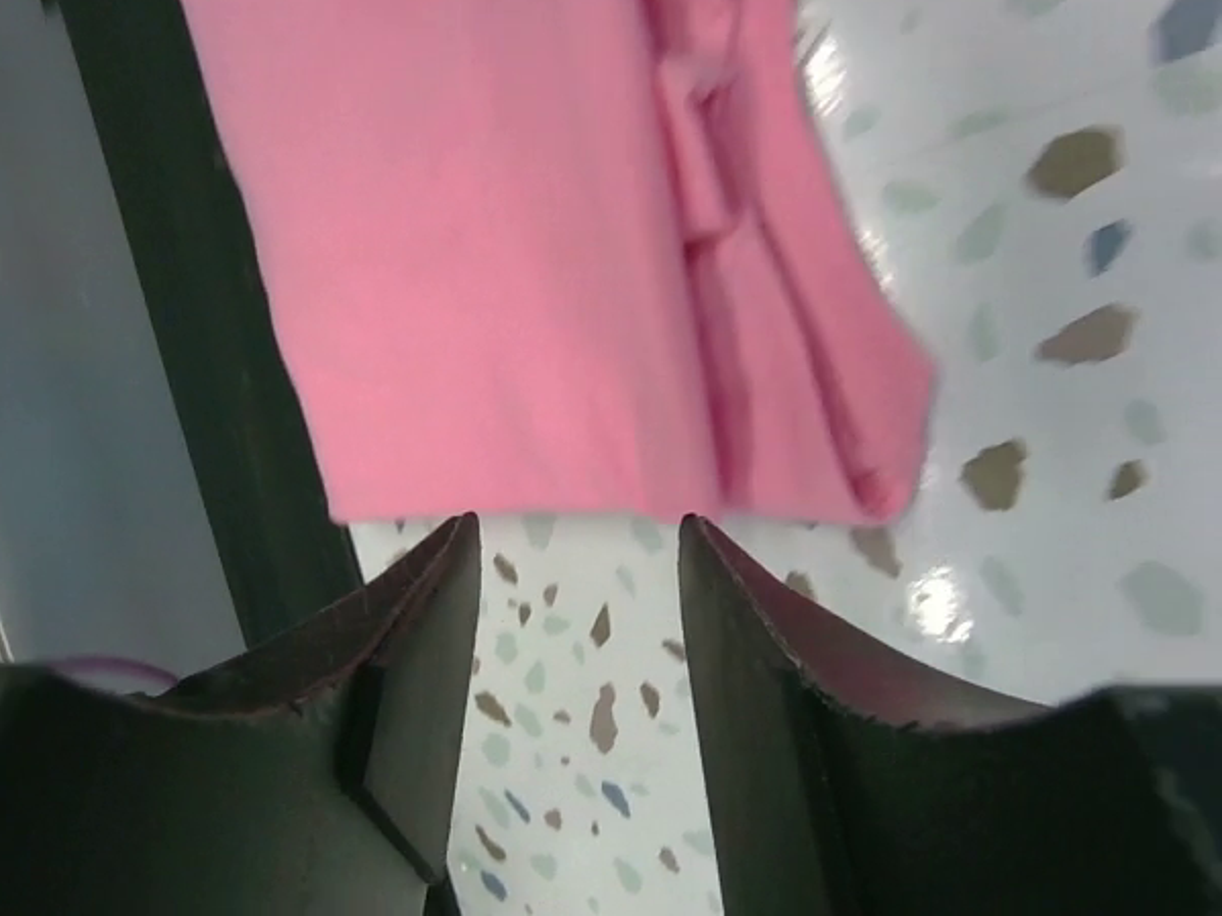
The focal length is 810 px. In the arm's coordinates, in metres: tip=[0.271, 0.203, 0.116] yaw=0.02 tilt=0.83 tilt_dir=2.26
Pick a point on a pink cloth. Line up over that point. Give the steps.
Pink cloth: pixel (572, 284)
Where the gripper would land: (771, 432)
Error right in the picture ~ -0.060 m
Error up in the picture ~ 0.038 m
Picture right, in the arm's axes = (cos(yaw), sin(yaw)) = (cos(0.02), sin(0.02)) = (1.000, 0.020)
Picture up, in the arm's axes = (-sin(yaw), cos(yaw)) = (-0.020, 1.000)
Move = error right * picture right + error up * picture up = -0.060 * (1.000, 0.020) + 0.038 * (-0.020, 1.000) = (-0.061, 0.037) m
Target = tip + move = (0.271, 0.203) + (-0.061, 0.037) = (0.210, 0.240) m
Distance to move = sqrt((-0.061)**2 + 0.037**2) = 0.071 m
Lined up to begin with (within 0.02 m)? 0.071 >= 0.02, so no
